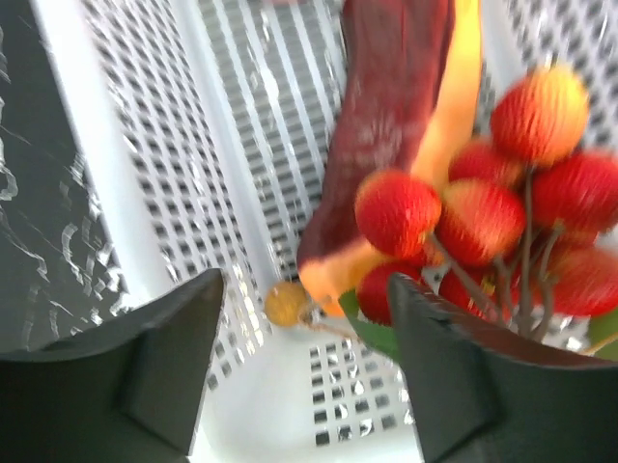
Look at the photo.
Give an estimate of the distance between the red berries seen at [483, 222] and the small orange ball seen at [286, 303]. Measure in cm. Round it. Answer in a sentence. Going straight from the red berries seen at [483, 222] to the small orange ball seen at [286, 303] covers 13 cm.
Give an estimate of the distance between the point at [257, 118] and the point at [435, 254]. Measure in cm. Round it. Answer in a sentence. Going straight from the point at [257, 118] to the point at [435, 254] covers 16 cm.
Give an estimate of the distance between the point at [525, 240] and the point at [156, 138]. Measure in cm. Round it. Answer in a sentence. Going straight from the point at [525, 240] to the point at [156, 138] covers 18 cm.
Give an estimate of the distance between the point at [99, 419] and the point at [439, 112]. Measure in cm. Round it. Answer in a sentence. Going straight from the point at [99, 419] to the point at [439, 112] covers 21 cm.
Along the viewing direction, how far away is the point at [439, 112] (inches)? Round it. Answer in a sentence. From the viewpoint of this photo, the point at [439, 112] is 8 in away.
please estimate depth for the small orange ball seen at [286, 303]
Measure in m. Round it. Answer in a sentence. The small orange ball seen at [286, 303] appears at a camera distance of 0.23 m.
